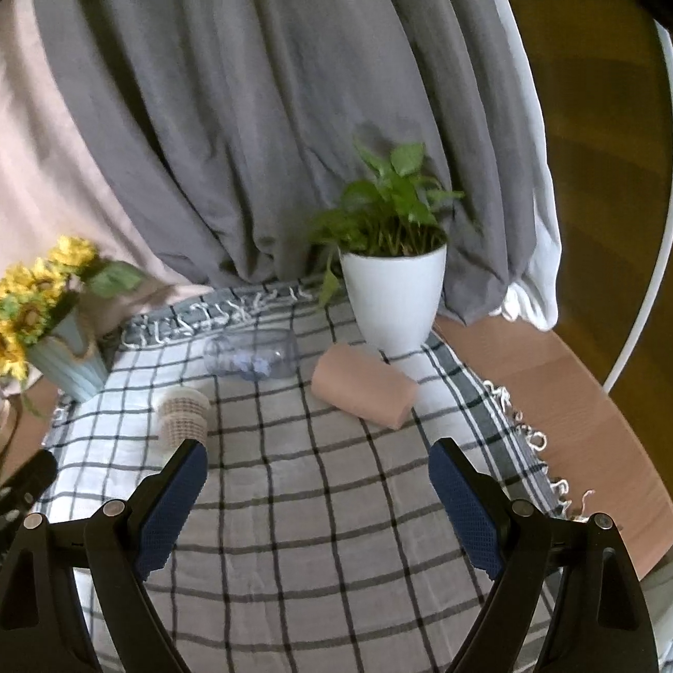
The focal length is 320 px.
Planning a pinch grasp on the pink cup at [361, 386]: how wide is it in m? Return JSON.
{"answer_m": 0.073}
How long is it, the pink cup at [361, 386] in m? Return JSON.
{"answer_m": 0.117}
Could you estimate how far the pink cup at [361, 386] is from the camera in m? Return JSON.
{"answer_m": 0.341}
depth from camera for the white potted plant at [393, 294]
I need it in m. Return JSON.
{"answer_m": 0.370}
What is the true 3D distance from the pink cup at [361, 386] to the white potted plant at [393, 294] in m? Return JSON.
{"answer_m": 0.119}
